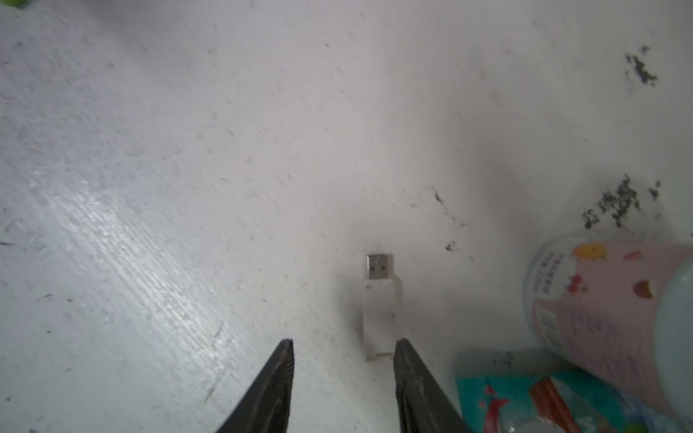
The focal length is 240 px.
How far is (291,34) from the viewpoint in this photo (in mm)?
136

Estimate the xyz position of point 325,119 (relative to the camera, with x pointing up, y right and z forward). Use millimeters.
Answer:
(50, -11, 138)

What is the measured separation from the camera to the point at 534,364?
154 mm

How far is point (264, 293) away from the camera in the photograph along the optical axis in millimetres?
131

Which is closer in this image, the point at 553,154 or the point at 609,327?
the point at 609,327

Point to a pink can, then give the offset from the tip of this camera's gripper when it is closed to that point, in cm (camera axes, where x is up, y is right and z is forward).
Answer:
(608, 310), offset (0.9, 12.2, 1.7)

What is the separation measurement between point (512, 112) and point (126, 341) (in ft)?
0.823

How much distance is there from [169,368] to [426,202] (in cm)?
16.2

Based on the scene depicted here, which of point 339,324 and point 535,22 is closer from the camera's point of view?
point 339,324

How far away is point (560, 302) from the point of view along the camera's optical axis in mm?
133

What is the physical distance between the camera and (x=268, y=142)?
0.133 meters

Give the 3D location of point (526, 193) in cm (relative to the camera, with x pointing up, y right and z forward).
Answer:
(1.3, 11.8, 15.7)

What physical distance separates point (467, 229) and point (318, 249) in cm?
9.2

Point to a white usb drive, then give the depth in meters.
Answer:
(380,314), 0.137 meters

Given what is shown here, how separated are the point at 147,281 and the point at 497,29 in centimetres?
24.7

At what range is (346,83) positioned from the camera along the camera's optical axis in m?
0.140

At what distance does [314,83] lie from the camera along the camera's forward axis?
138mm

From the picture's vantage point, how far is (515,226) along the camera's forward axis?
0.155 m

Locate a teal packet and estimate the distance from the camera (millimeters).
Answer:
(544, 397), 132 millimeters
